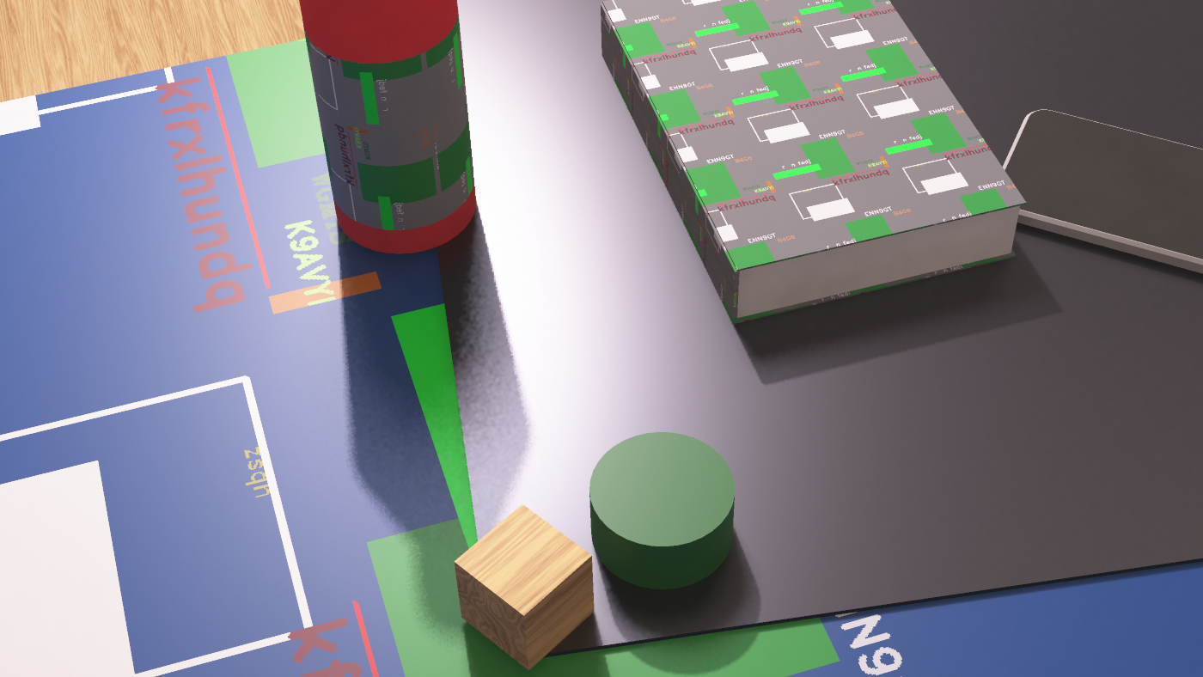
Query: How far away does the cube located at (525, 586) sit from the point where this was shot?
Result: 678 mm.
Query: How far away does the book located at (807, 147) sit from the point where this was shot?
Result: 843 mm.
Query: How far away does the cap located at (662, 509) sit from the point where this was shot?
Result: 711 mm.
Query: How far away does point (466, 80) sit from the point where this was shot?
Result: 933 mm.
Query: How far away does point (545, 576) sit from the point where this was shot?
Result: 681 mm.
